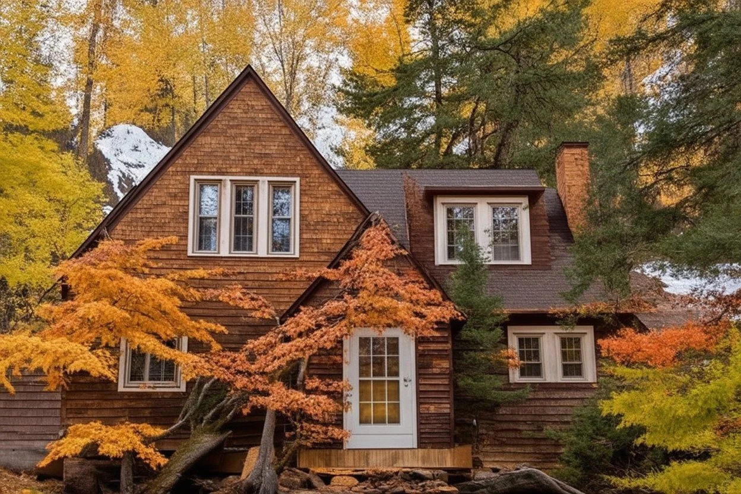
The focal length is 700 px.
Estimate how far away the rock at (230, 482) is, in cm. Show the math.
Edges: (221, 483), (239, 479)
Physical size ≈ 31.1 cm
Size in the image = sqrt((239 - 221)^2 + (483 - 479)^2) = 18 px
Depth = focal length * physical size / size in the image = 700 * 31.1 / 18 = 1209.4 cm
